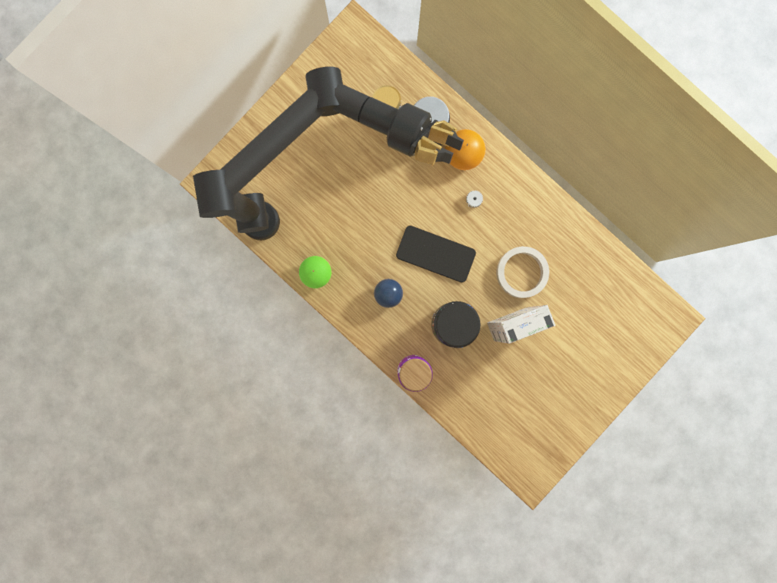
Camera distance of the jar @ <456, 324>?
[A] 1.38 m
[B] 0.57 m
[C] 0.89 m
Answer: [A] 1.38 m
how far away is the box @ <520, 324> from pixel <438, 68>
[A] 1.21 m
[B] 2.17 m
[C] 0.68 m
Answer: [A] 1.21 m
Check whether the box @ <520, 324> lies at a greater depth than pixel <244, 259>.
[A] Yes
[B] No
Answer: [B] No
Of the phone @ <435, 253> and pixel <371, 102>, which one is farther from the camera?
[A] pixel <371, 102>
[B] the phone @ <435, 253>
Answer: [B] the phone @ <435, 253>
